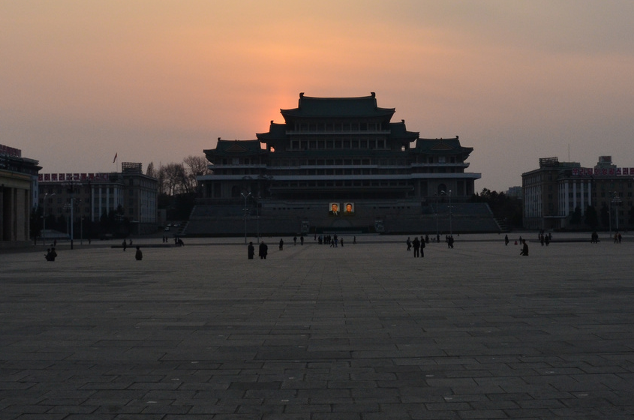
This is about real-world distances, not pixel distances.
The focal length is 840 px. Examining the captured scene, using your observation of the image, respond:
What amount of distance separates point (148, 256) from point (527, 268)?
28.6 meters

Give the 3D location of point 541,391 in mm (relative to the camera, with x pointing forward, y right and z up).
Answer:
(8631, 2323, -1881)

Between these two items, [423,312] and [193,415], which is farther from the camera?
[423,312]

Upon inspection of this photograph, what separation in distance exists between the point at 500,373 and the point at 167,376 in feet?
12.7

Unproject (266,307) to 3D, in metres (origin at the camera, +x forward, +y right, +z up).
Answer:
(18.51, -1.08, -2.12)

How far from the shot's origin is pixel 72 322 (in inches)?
616

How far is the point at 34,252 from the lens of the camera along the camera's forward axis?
72.4 m

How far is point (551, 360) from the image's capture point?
10.6 m

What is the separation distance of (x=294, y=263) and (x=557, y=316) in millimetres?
27456

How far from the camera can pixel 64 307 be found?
1890 centimetres

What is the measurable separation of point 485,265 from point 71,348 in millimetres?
27155

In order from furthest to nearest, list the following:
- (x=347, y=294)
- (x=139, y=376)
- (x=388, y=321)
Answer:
(x=347, y=294) > (x=388, y=321) > (x=139, y=376)

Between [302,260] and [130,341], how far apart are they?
33416mm

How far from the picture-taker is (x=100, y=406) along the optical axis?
8.35 metres

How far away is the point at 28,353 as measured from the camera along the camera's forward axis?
1183 centimetres

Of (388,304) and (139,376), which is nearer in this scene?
(139,376)

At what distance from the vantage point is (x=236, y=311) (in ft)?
57.4

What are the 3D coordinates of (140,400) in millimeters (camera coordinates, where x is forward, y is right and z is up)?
(8564, -1754, -1906)

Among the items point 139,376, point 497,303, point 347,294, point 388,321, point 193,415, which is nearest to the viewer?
point 193,415

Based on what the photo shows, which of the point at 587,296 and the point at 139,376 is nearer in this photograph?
the point at 139,376

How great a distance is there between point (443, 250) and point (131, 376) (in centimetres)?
5269

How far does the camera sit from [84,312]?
17.6 metres

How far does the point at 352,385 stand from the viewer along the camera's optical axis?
30.1ft
